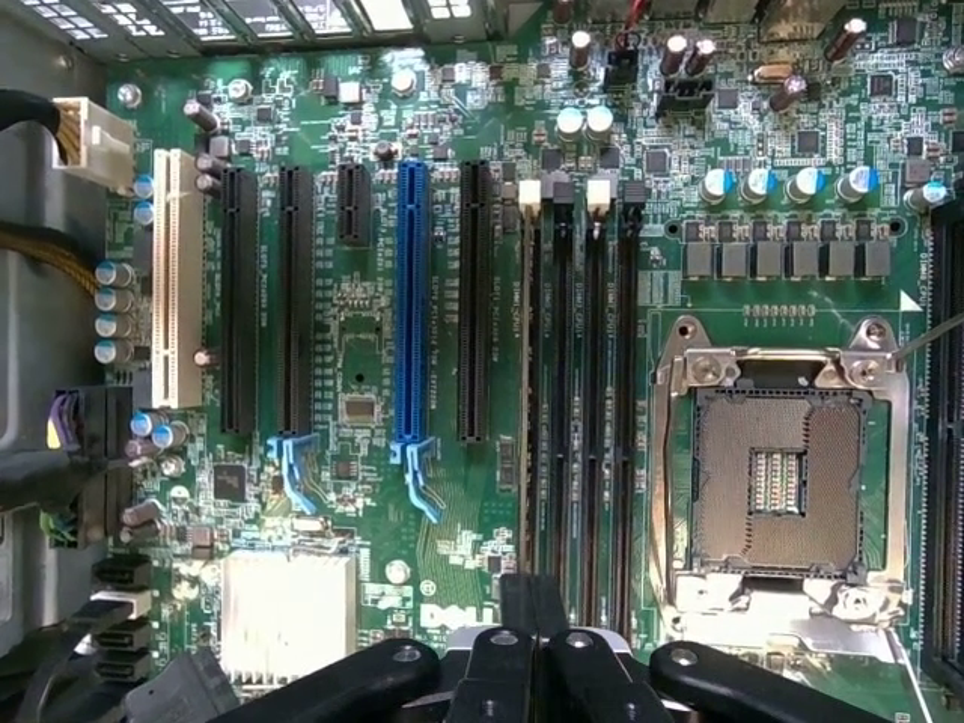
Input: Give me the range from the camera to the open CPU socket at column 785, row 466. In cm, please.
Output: About 19 centimeters.
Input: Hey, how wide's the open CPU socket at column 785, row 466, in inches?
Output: About 3 inches.
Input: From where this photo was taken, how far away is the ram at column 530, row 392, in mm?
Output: About 194 millimeters.
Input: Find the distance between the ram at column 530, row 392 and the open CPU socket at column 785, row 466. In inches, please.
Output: About 3 inches.
